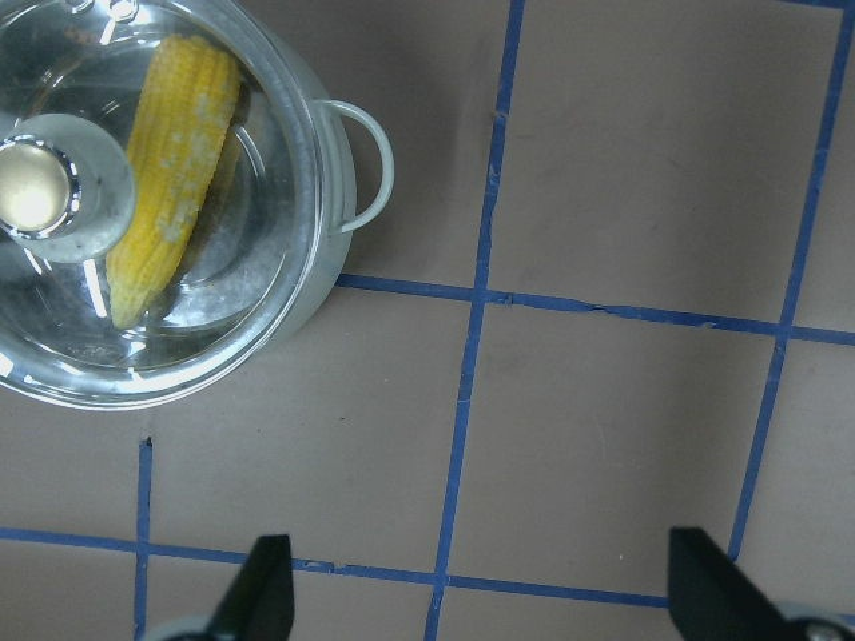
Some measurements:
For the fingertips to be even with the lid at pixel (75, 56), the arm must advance 239 mm.
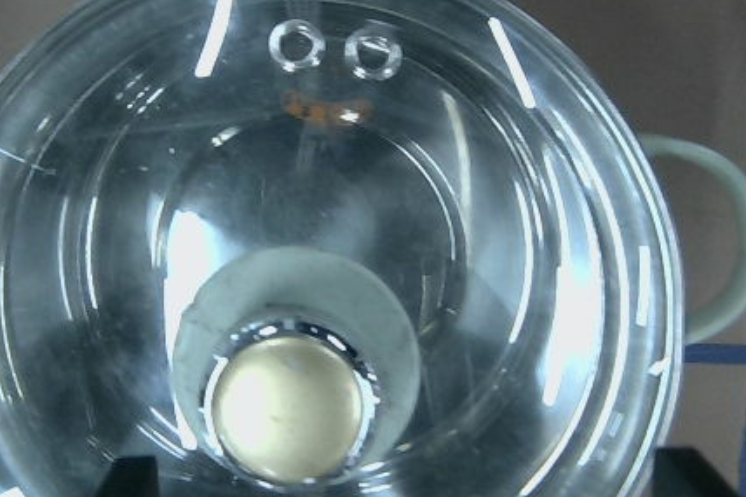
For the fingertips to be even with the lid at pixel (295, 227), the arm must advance 182 mm.
